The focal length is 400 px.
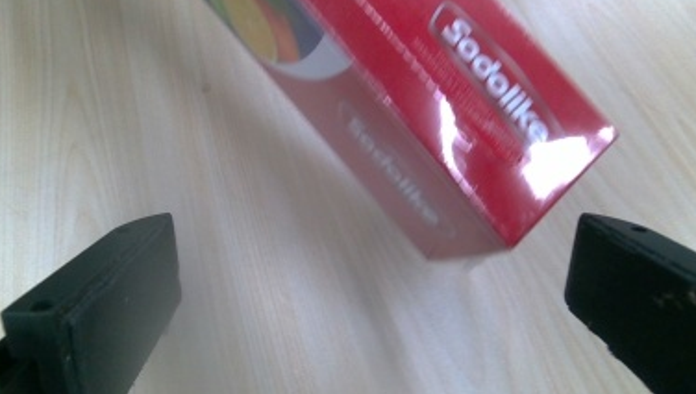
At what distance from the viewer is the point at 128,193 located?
216 mm

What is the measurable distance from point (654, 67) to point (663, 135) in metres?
0.051

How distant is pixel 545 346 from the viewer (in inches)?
7.62

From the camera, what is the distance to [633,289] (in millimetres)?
76

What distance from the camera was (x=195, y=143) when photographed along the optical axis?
9.01 inches

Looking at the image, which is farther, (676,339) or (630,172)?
(630,172)

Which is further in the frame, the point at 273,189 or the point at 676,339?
the point at 273,189

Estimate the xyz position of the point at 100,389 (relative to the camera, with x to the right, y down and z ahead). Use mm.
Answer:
(-39, 30, 61)

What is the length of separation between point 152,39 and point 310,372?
0.226 m

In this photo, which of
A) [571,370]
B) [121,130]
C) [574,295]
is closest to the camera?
[574,295]

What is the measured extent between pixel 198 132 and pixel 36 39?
13.5 centimetres

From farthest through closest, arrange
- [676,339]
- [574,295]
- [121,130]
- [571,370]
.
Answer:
[121,130]
[571,370]
[574,295]
[676,339]

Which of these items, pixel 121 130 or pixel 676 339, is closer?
pixel 676 339

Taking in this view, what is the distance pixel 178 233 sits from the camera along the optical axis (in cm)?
20.8

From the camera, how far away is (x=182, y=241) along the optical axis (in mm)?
207

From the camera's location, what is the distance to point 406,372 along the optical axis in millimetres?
187

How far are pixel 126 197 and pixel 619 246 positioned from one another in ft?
0.722

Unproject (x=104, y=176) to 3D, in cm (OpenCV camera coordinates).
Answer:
(-13.6, -1.1, 21.9)

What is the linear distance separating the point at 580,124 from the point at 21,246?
10.02 inches

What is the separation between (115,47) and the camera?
25.4 cm

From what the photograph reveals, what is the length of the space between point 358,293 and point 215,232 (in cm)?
8.1

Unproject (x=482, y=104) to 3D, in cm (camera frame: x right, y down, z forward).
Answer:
(3.5, -2.4, 10.7)

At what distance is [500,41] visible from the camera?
0.109 metres
